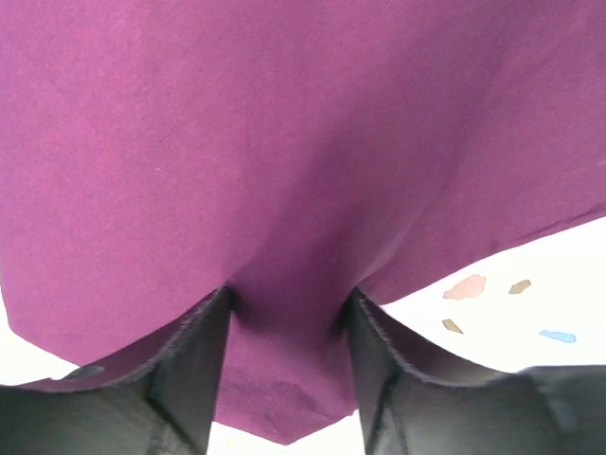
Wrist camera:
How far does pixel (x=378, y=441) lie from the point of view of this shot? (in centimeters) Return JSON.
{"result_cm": 8.1}
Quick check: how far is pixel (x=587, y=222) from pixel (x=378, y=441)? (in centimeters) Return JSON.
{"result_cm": 12.6}
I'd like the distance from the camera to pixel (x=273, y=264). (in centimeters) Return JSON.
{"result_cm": 14.1}
